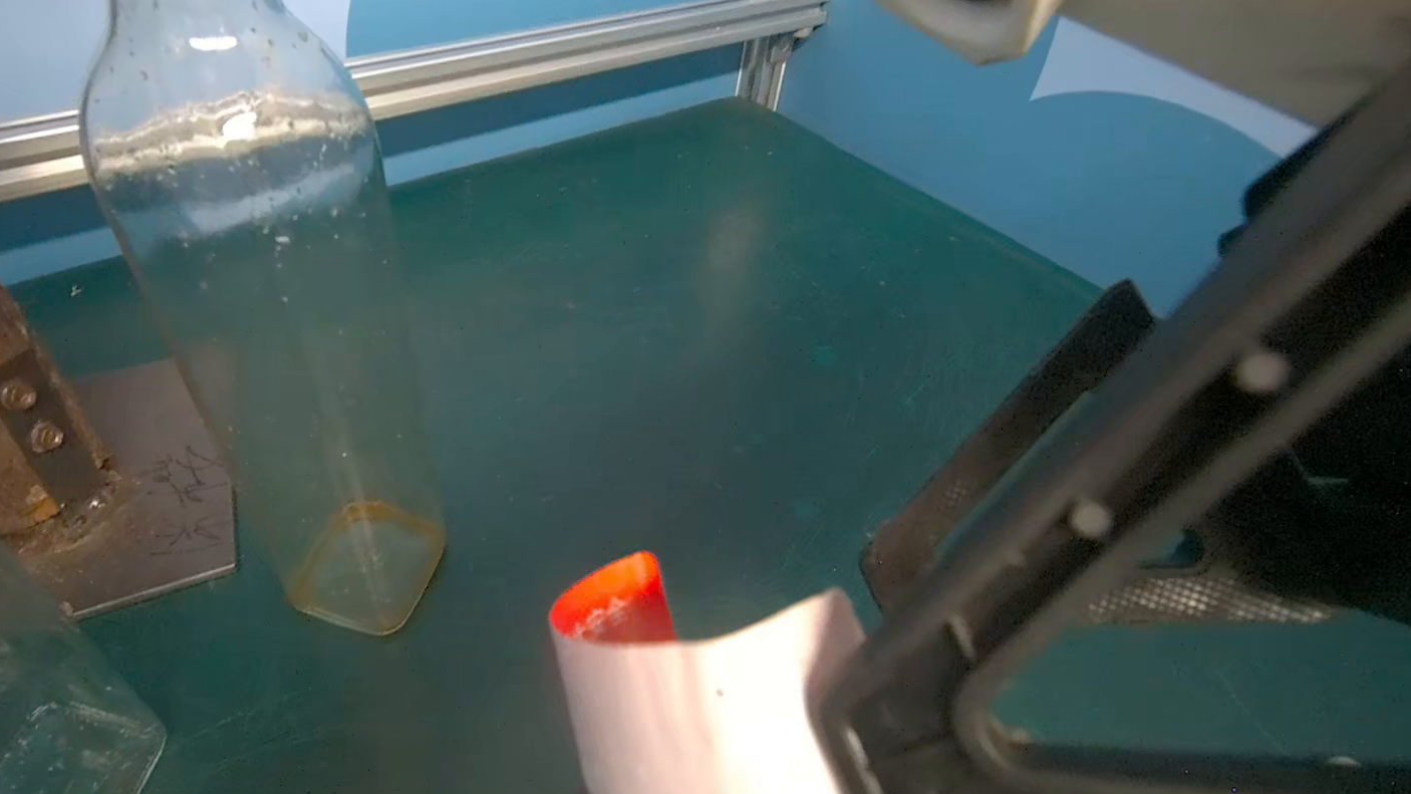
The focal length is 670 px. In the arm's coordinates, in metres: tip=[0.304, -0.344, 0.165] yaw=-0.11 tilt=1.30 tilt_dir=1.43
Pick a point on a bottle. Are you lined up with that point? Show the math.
Bottle: pixel (228, 121)
Where the gripper would land if lowered vertically: (620, 765)
Offset right in the image ≈ -0.086 m
Offset up in the image ≈ 0.105 m
Image right, in the arm's axes = (cos(yaw), sin(yaw)) = (cos(-0.11), sin(-0.11)) = (0.994, -0.110)
Image up, in the arm's axes = (-sin(yaw), cos(yaw)) = (0.110, 0.994)
Move = offset right × image right + offset up × image up = -0.086 × (0.994, -0.110) + 0.105 × (0.110, 0.994) = (-0.074, 0.114) m
New position = tip + move = (0.304, -0.344) + (-0.074, 0.114) = (0.230, -0.230) m
Length of the move = √((-0.074)² + 0.114²) = 0.136 m
Lined up (within 0.02 m)? 0.136 ≥ 0.02, so no
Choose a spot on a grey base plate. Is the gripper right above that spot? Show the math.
Grey base plate: pixel (161, 544)
Where the gripper would land if lowered vertically: (620, 765)
Offset right in the image ≈ -0.179 m
Offset up in the image ≈ 0.131 m
Image right, in the arm's axes = (cos(yaw), sin(yaw)) = (cos(-0.11), sin(-0.11)) = (0.994, -0.110)
Image up, in the arm's axes = (-sin(yaw), cos(yaw)) = (0.110, 0.994)
Move = offset right × image right + offset up × image up = -0.179 × (0.994, -0.110) + 0.131 × (0.110, 0.994) = (-0.164, 0.150) m
New position = tip + move = (0.304, -0.344) + (-0.164, 0.150) = (0.140, -0.194) m
Length of the move = √((-0.164)² + 0.150²) = 0.222 m
Lined up (within 0.02 m)? 0.222 ≥ 0.02, so no
